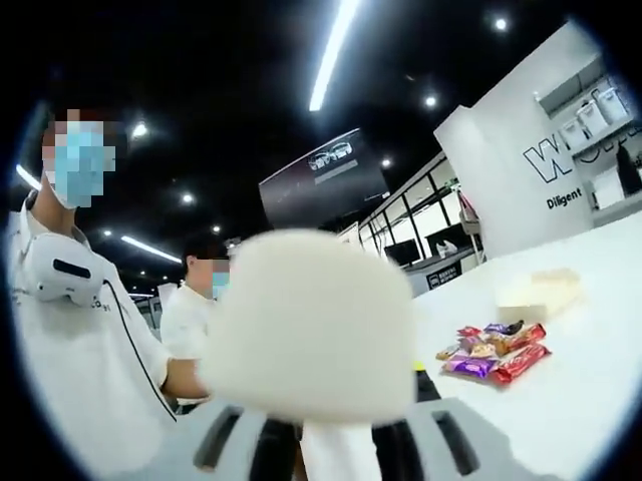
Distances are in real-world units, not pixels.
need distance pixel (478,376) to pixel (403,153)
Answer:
It comes to 4.02 m.
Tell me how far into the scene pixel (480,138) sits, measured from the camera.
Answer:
Around 1.88 m.
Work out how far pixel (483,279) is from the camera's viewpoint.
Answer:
Roughly 0.67 m from the viewpoint.
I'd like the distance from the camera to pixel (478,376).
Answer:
It's 0.18 m away.
